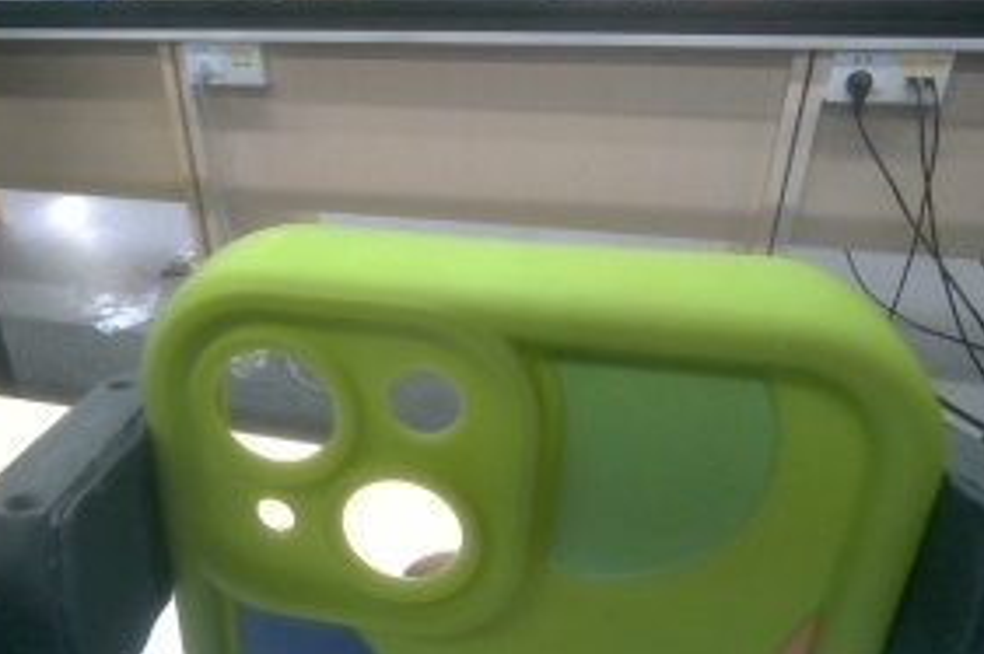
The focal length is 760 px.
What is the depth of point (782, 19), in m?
0.91
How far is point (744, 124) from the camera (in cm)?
133.8
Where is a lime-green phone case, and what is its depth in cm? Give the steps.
Location: (667, 449)
Edge pixels: (166, 498), (929, 498)
Size in pixels = 929 - 166 = 763 px
True size: about 7.7 cm
Depth = focal length * true size / size in pixels = 760 * 7.7 / 763 = 7.7 cm
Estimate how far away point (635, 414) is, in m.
0.07
